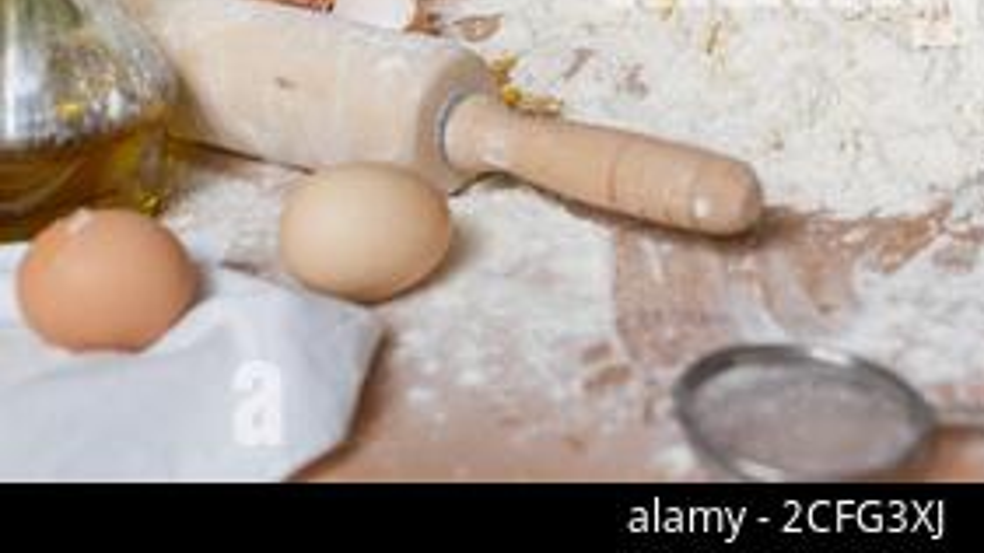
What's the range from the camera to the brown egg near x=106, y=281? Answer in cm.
roughly 93.3 centimeters
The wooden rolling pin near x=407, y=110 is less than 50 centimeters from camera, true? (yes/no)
no
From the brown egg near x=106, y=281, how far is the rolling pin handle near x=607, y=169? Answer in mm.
roughly 165 millimeters
